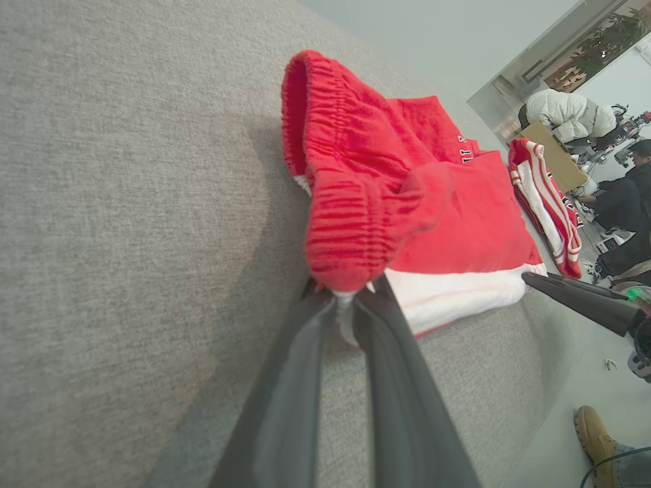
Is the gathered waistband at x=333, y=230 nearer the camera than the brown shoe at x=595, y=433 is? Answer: yes
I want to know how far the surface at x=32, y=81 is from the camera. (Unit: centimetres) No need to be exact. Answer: approximately 11 cm
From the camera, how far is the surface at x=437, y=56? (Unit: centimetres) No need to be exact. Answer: approximately 93 cm
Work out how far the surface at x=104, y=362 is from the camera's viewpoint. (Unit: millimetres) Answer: approximately 93 mm
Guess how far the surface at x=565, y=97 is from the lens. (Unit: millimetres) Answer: approximately 2541 mm
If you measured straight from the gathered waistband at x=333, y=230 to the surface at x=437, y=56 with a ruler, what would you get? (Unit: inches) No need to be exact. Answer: approximately 42 in
